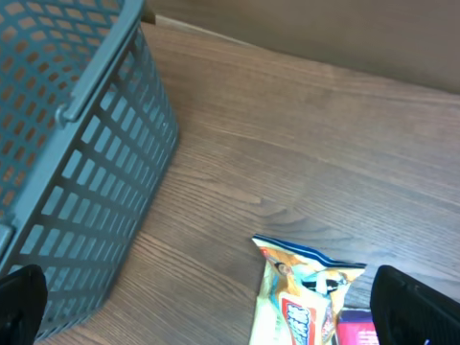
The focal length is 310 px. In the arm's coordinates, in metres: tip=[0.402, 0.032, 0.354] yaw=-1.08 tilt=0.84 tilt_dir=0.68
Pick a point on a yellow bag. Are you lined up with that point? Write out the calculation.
Yellow bag: at (308, 279)
Where the gripper would land, going straight down: (255, 289)
Gap right in the image ≈ 0.063 m
Gap up in the image ≈ 0.012 m
Image right, in the arm's axes = (cos(yaw), sin(yaw)) = (cos(-1.08), sin(-1.08)) = (0.471, -0.882)
Image up, in the arm's axes = (-sin(yaw), cos(yaw)) = (0.882, 0.471)
Move = gap right · image right + gap up · image up = 0.063 · (0.471, -0.882) + 0.012 · (0.882, 0.471) = (0.040, -0.050) m
Goal = tip + move = (0.402, 0.032) + (0.040, -0.050) = (0.442, -0.018) m
Length of the move = √(0.040² + (-0.050)²) = 0.064 m
Lined up (within 0.02 m)? 0.064 ≥ 0.02, so no
